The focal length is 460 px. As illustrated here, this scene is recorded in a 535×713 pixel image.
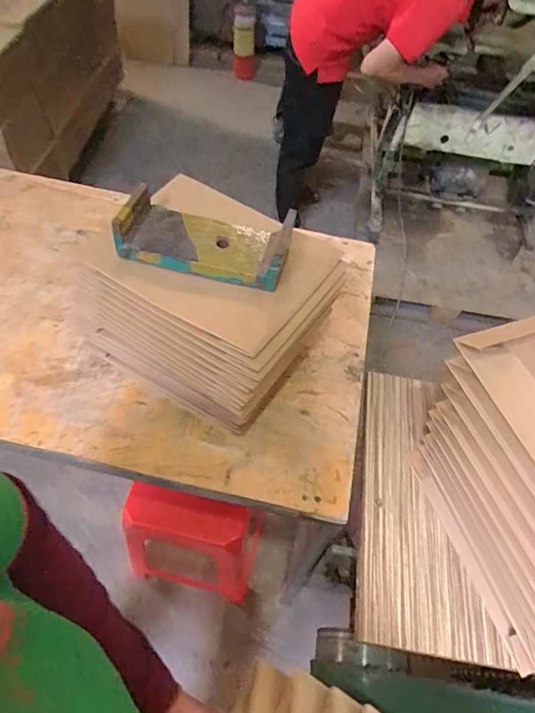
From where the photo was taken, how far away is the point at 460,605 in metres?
0.627

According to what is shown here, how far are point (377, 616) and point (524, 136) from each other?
188.1cm

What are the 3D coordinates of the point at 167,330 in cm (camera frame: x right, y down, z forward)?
(-13.3, -3.4, 61.5)

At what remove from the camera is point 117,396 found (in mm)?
752

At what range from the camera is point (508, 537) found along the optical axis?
60.1 centimetres

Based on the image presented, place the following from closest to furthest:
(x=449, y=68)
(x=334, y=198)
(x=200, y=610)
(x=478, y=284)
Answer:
(x=200, y=610)
(x=449, y=68)
(x=478, y=284)
(x=334, y=198)

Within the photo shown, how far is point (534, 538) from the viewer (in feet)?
1.817

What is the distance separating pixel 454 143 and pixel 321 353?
58.70 inches

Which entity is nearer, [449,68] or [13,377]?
[13,377]

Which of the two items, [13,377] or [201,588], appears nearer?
[13,377]

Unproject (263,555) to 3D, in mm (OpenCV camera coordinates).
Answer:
(-13, 597, 1390)

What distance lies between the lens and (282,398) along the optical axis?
773 millimetres

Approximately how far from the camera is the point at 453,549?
0.676m

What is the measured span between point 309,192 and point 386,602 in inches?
79.97

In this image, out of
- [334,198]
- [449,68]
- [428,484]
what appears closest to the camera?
[428,484]

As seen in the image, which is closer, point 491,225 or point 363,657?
point 363,657

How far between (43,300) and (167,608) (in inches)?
34.35

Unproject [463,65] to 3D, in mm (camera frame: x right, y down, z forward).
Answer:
(661, -980, 1563)

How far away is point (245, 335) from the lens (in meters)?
0.581

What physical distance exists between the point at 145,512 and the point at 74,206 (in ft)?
2.269

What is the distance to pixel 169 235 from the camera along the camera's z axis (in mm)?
661

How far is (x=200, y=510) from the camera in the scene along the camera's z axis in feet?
3.169

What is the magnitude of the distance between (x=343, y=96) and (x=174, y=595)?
227.3 cm
